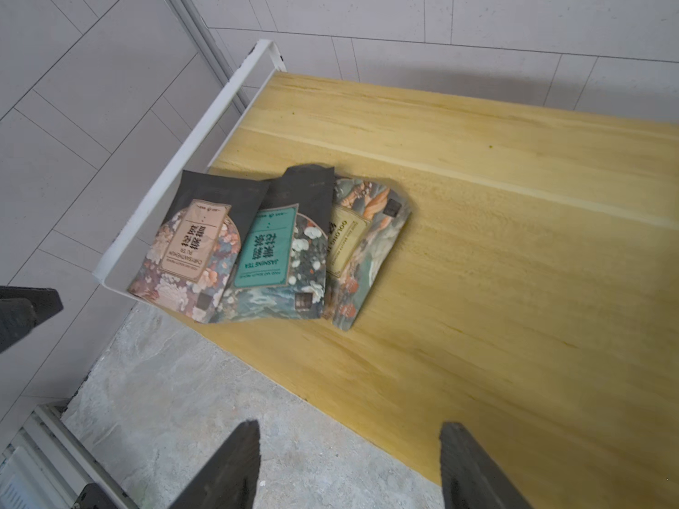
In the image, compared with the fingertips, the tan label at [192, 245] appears higher.
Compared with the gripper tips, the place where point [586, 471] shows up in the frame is lower.
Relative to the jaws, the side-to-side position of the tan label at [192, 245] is 10.1cm to the left.
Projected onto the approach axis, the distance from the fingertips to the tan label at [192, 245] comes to 11.6cm.
